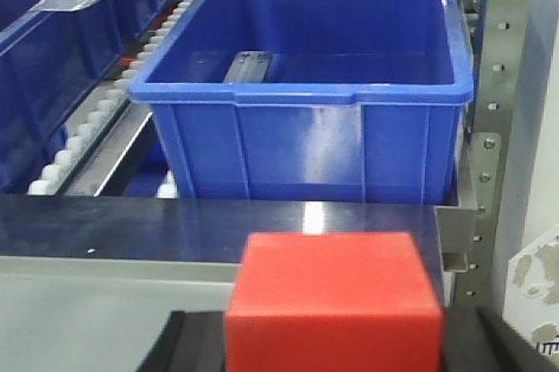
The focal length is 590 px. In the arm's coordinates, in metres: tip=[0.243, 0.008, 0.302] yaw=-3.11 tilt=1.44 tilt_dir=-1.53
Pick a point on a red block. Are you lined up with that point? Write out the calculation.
Red block: pixel (331, 359)
Where the gripper would land if lowered straight down: (328, 337)
Error right in the picture ≈ 0.001 m
Error up in the picture ≈ -0.024 m
Picture right, in the arm's axes = (cos(yaw), sin(yaw)) = (cos(-3.11), sin(-3.11)) = (-1.000, -0.032)
Picture up, in the arm's axes = (-sin(yaw), cos(yaw)) = (0.032, -1.000)
Move = error right × picture right + error up × picture up = 0.001 × (-1.000, -0.032) + (-0.024) × (0.032, -1.000) = (-0.002, 0.024) m
Goal = tip + move = (0.243, 0.008) + (-0.002, 0.024) = (0.241, 0.032) m
Length of the move = √((-0.002)² + 0.024²) = 0.024 m
Lined up (within 0.02 m)? 0.024 ≥ 0.02, so no
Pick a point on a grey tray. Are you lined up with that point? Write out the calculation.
Grey tray: pixel (31, 327)
Where the gripper would land if lowered straight down: (328, 337)
Error right in the picture ≈ -0.248 m
Error up in the picture ≈ 0.276 m
Picture right, in the arm's axes = (cos(yaw), sin(yaw)) = (cos(-3.11), sin(-3.11)) = (-1.000, -0.032)
Picture up, in the arm's axes = (-sin(yaw), cos(yaw)) = (0.032, -1.000)
Move = error right × picture right + error up × picture up = -0.248 × (-1.000, -0.032) + 0.276 × (0.032, -1.000) = (0.257, -0.268) m
Goal = tip + move = (0.243, 0.008) + (0.257, -0.268) = (0.500, -0.260) m
Length of the move = √(0.257² + (-0.268)²) = 0.371 m
Lined up (within 0.02 m)? 0.371 ≥ 0.02, so no
